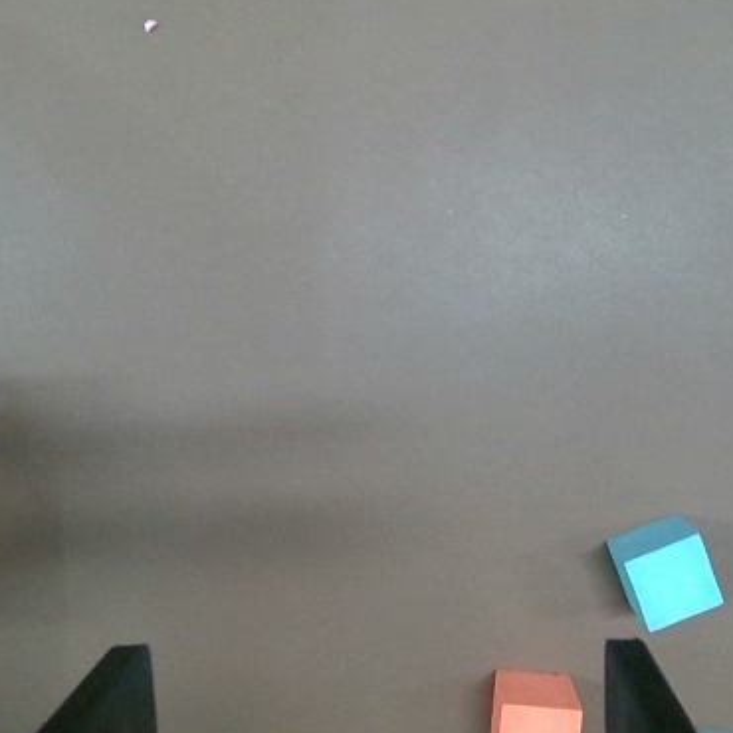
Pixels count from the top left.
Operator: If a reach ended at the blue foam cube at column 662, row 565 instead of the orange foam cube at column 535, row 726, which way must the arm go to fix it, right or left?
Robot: left
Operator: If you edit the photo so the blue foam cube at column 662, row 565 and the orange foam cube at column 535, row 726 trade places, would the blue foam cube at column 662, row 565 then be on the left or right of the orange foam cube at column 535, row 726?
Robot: left
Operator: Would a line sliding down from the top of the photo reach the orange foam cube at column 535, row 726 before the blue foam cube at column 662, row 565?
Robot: no
